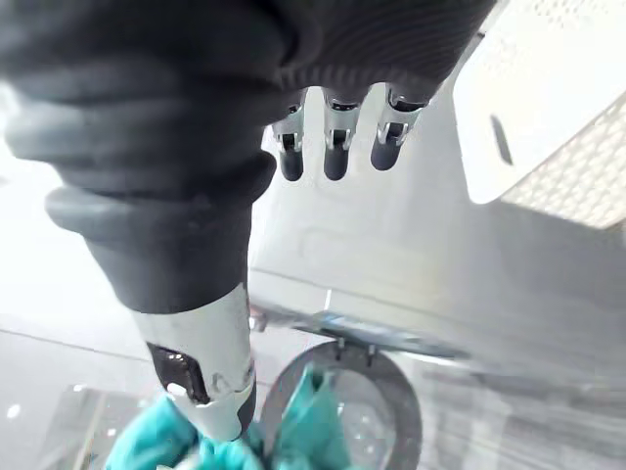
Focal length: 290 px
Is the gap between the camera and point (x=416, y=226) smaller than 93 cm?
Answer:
yes
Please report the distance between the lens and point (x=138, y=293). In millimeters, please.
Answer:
73
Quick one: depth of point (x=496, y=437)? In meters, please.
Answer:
0.802
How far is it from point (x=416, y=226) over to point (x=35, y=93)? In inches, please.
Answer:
19.2
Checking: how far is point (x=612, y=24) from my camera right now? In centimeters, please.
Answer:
30.9
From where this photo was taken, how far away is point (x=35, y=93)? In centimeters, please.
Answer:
4.6
